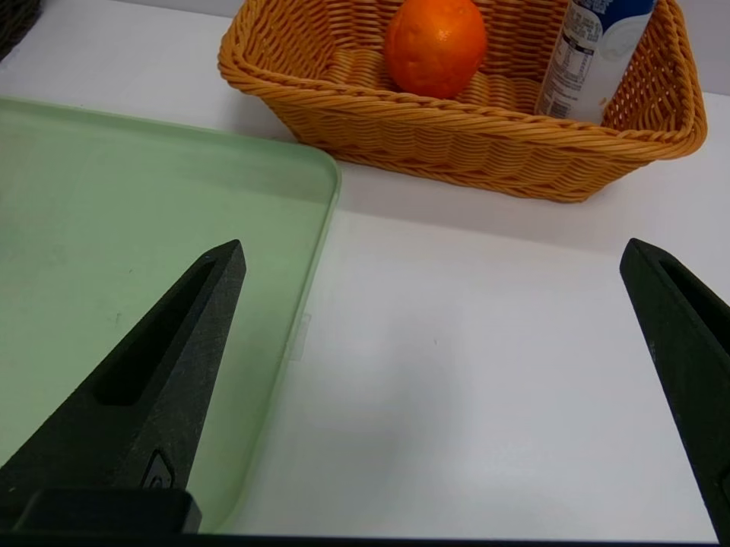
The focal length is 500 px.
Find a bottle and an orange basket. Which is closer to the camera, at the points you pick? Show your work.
Bottle: at (606, 23), depth: about 28.7 cm
Orange basket: at (302, 59), depth: about 38.2 cm
Comparison: 28.7 < 38.2
Answer: bottle
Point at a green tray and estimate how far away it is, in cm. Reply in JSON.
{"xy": [112, 192], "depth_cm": 34.0}
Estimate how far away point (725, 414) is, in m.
0.08
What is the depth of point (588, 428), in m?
0.27
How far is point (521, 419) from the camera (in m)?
0.27
